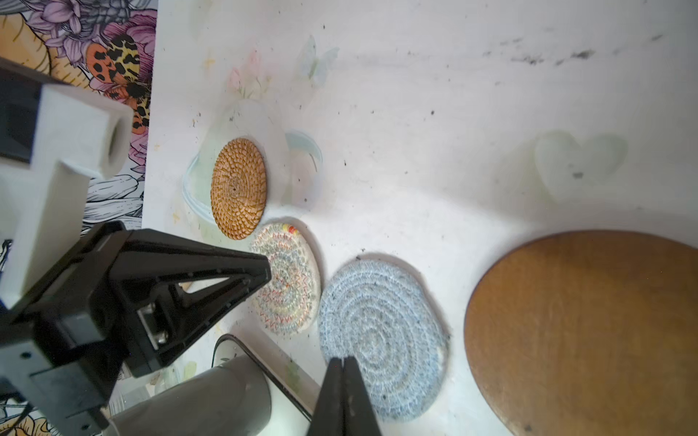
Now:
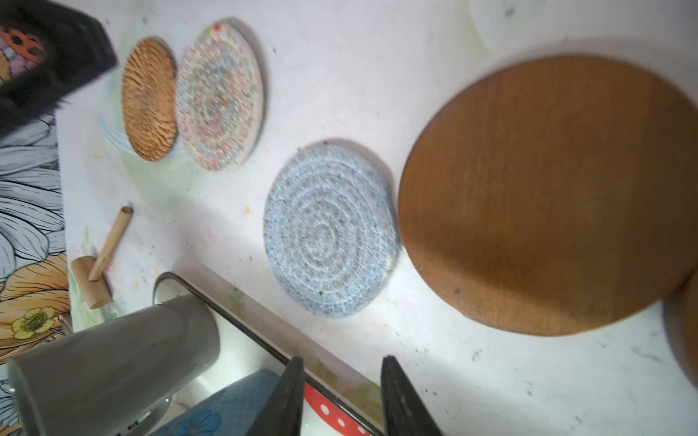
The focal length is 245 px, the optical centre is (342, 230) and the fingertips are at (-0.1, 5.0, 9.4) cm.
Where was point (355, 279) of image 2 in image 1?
[413, 377]
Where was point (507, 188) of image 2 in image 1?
[582, 341]
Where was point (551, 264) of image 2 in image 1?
[636, 428]
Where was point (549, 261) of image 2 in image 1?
[634, 425]
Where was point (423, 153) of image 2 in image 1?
[490, 287]
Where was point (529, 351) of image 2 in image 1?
out of view
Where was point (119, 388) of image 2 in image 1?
out of view
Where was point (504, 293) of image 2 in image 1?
out of view
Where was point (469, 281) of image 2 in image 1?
[541, 421]
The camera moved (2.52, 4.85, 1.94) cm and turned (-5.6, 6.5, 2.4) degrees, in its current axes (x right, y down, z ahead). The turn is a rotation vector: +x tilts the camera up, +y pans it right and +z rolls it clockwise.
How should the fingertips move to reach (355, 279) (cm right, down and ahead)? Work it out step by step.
In image 1: (413, 377)
Lens distortion: small, but non-square pixels can throw off triangulation
Depth by eye ≈ 15.9 cm
Right of the camera ≈ 0.9 cm
Down from the camera ≈ 3.0 cm
From the fingertips = (right, down, depth) − fingertips = (0.9, 3.0, 15.9) − (-0.1, 5.0, 9.4) = (1.0, -2.0, 6.5) cm
Is that point where the fingertips would close? no
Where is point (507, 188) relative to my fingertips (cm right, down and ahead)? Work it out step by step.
In image 1: (582, 341)
Lens distortion: small, but non-square pixels can throw off triangulation
Depth by eye ≈ 10.8 cm
Right of the camera = (x − centre x) × depth / focal length = (507 − 342) × 10.8 / 245 = 7.3 cm
Down from the camera = (y − centre y) × depth / focal length = (188 − 230) × 10.8 / 245 = -1.9 cm
From the fingertips = (right, down, depth) − fingertips = (7.3, -1.9, 10.8) − (-0.1, 5.0, 9.4) = (7.4, -6.9, 1.4) cm
Is that point where the fingertips would close? no
